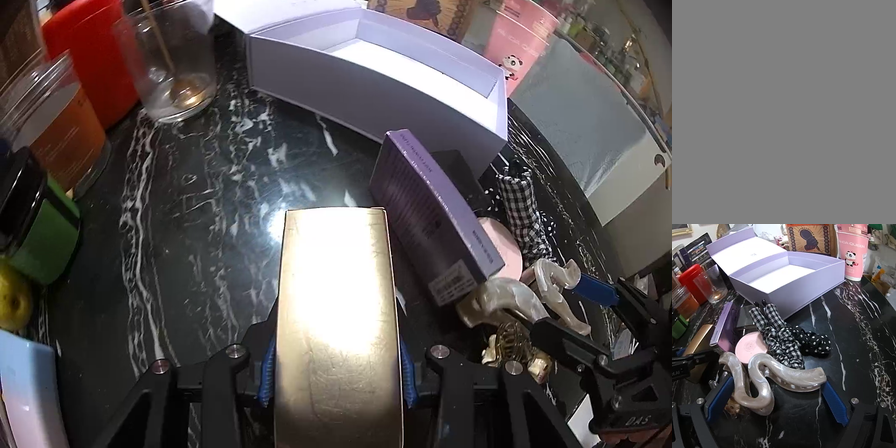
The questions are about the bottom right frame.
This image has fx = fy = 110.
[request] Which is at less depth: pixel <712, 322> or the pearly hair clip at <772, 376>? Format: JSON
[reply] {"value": "pearly hair clip at <772, 376>"}
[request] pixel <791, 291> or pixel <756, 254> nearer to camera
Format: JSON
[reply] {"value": "pixel <791, 291>"}
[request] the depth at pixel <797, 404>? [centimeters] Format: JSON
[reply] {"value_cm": 10.9}
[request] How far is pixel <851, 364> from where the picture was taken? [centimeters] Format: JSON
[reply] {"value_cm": 12.3}
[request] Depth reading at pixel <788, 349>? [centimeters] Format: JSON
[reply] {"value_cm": 12.3}
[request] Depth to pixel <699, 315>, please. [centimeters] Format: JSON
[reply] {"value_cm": 28.9}
